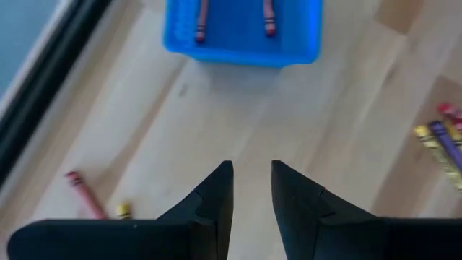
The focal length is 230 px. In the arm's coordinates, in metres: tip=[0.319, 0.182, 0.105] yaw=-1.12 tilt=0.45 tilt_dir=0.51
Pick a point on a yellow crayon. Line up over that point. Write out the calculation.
Yellow crayon: pixel (422, 132)
Spot straight below the gripper: (247, 163)
Offset right in the image ≈ 0.170 m
Offset up in the image ≈ 0.030 m
Image right, in the arm's axes = (cos(yaw), sin(yaw)) = (cos(-1.12), sin(-1.12)) = (0.436, -0.900)
Image up, in the arm's axes = (-sin(yaw), cos(yaw)) = (0.900, 0.436)
Move = offset right × image right + offset up × image up = 0.170 × (0.436, -0.900) + 0.030 × (0.900, 0.436) = (0.101, -0.140) m
Target = tip + move = (0.319, 0.182) + (0.101, -0.140) = (0.420, 0.042) m
Distance to move = √(0.101² + (-0.140)²) = 0.173 m
Lined up before the move (within 0.02 m)? 0.173 ≥ 0.02, so no
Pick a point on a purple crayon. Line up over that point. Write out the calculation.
Purple crayon: pixel (438, 129)
Spot straight below the gripper: (247, 163)
Offset right in the image ≈ 0.185 m
Offset up in the image ≈ 0.033 m
Image right, in the arm's axes = (cos(yaw), sin(yaw)) = (cos(-1.12), sin(-1.12)) = (0.436, -0.900)
Image up, in the arm's axes = (-sin(yaw), cos(yaw)) = (0.900, 0.436)
Move = offset right × image right + offset up × image up = 0.185 × (0.436, -0.900) + 0.033 × (0.900, 0.436) = (0.110, -0.152) m
Target = tip + move = (0.319, 0.182) + (0.110, -0.152) = (0.429, 0.030) m
Distance to move = √(0.110² + (-0.152)²) = 0.188 m
Lined up before the move (within 0.02 m)? 0.188 ≥ 0.02, so no
